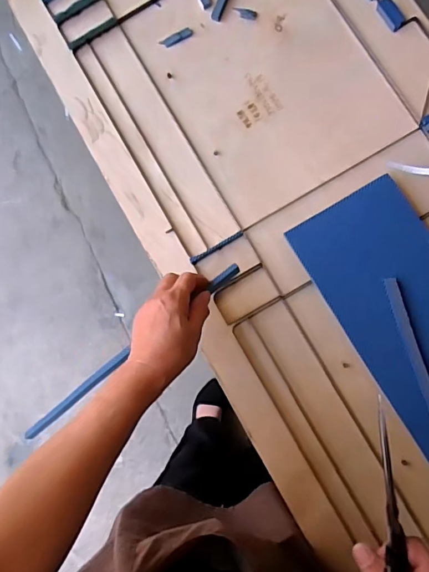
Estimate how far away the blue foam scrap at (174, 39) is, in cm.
60.0
